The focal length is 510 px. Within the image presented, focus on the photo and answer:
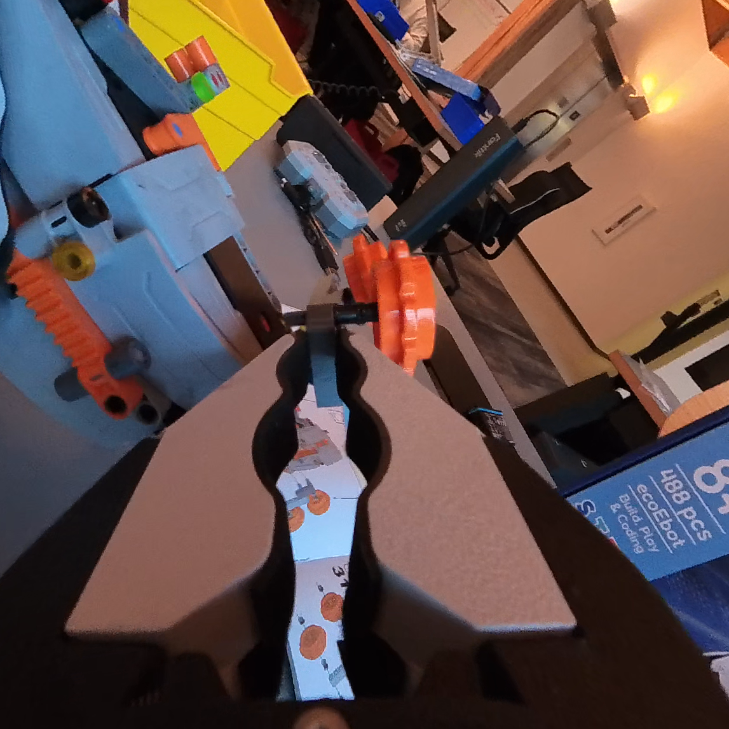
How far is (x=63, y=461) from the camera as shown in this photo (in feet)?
0.601

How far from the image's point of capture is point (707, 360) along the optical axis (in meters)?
1.544

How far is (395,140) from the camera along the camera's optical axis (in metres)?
3.432

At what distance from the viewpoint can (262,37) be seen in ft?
1.316

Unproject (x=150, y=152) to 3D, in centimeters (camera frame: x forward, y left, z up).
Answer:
(12.6, 5.4, 5.3)

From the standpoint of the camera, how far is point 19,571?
6.7 cm

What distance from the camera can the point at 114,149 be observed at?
0.357 ft

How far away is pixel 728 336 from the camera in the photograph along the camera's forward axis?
394.0cm

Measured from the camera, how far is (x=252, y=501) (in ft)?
0.264

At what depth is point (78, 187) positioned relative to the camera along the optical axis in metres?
0.108

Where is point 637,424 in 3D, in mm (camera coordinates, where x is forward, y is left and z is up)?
(1536, -780, -176)

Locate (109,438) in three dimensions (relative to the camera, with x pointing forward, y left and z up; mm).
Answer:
(133, 70, -20)
